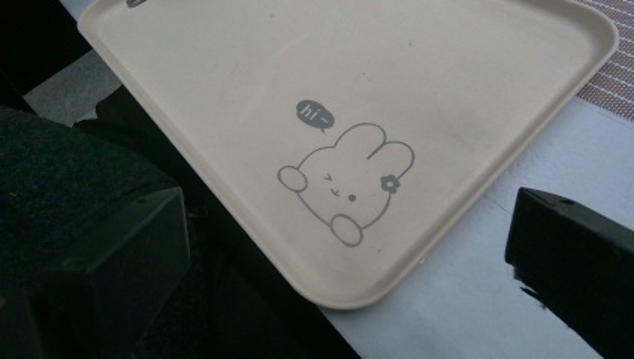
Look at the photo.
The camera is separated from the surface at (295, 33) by 10.6 inches.
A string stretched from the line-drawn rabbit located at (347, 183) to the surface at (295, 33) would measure 5.8 inches.
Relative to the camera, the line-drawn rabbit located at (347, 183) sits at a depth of 7.7 inches.
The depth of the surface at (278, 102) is 9.2 inches.
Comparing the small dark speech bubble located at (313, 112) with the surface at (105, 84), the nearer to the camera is the small dark speech bubble located at (313, 112).
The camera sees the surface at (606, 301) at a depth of 2.7 inches.
